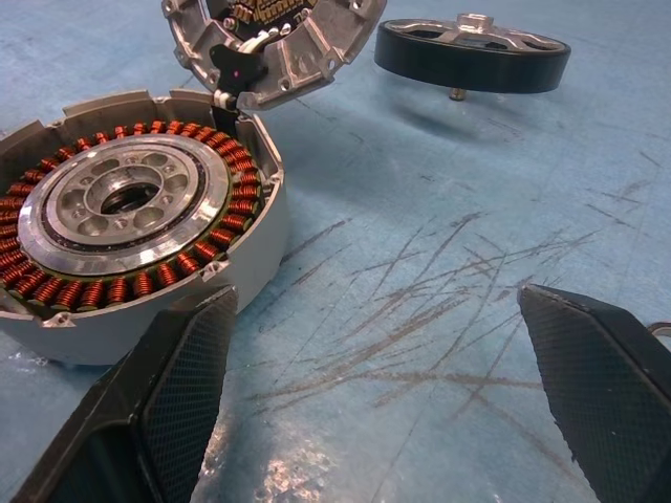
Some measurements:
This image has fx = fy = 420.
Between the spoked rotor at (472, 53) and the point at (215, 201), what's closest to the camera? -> the point at (215, 201)
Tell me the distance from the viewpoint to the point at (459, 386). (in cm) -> 11.4 cm
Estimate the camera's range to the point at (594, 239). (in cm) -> 14.7 cm
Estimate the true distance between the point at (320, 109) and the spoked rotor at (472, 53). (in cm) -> 7.2 cm
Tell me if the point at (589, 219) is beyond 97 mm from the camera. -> yes
